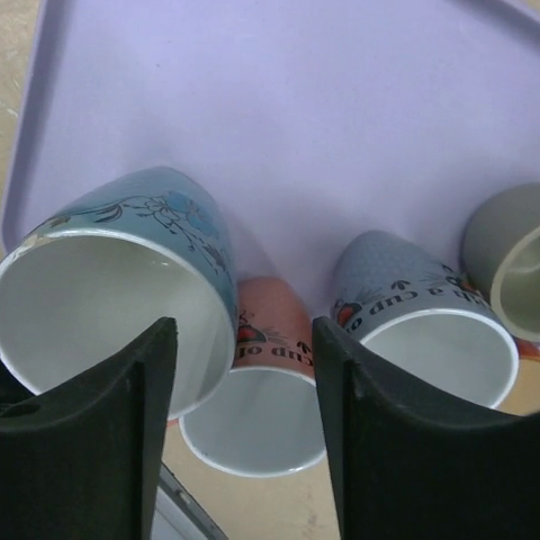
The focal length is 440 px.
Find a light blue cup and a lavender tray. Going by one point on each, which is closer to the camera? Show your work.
Light blue cup: at (45, 321), depth ≈ 16.4 cm
Lavender tray: at (331, 120), depth ≈ 20.8 cm
Comparison: 16.4 < 20.8
Answer: light blue cup
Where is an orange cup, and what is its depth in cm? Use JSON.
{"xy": [258, 430], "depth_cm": 21.9}
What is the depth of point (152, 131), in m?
0.213
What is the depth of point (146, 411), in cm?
10.0
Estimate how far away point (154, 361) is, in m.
0.109
